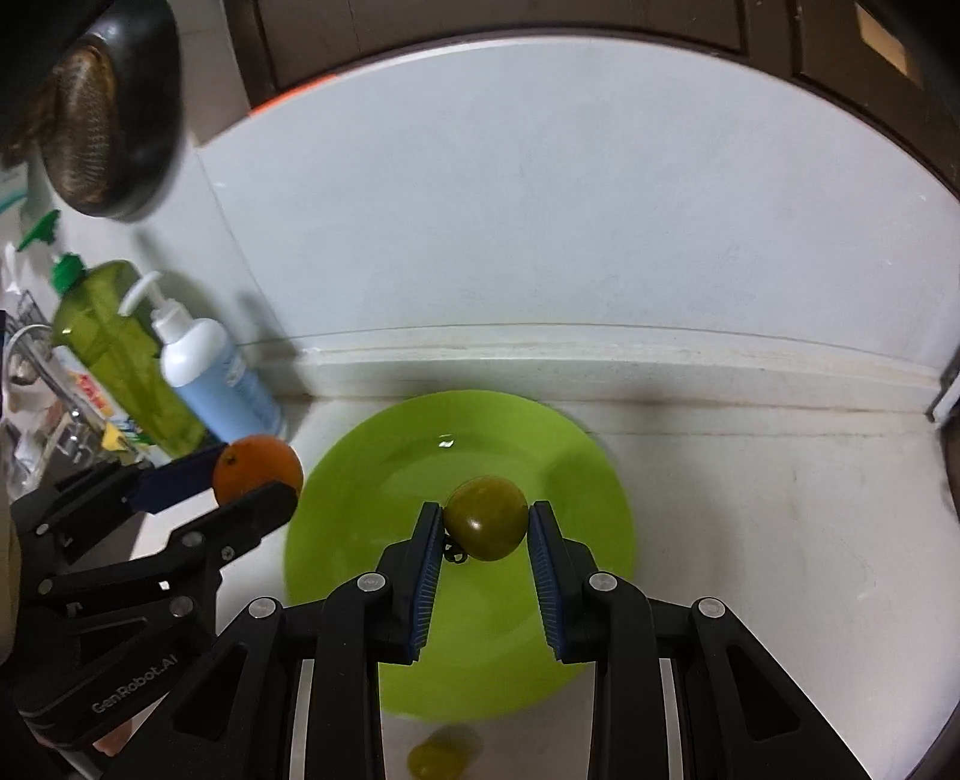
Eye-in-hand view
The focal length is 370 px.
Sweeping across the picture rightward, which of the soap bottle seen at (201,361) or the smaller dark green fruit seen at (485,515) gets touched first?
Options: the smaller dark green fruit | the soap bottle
the soap bottle
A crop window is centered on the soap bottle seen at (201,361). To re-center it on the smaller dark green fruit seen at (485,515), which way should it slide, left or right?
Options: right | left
right
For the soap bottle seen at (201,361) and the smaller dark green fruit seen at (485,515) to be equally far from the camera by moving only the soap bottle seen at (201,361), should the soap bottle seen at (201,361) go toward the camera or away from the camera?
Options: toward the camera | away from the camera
toward the camera
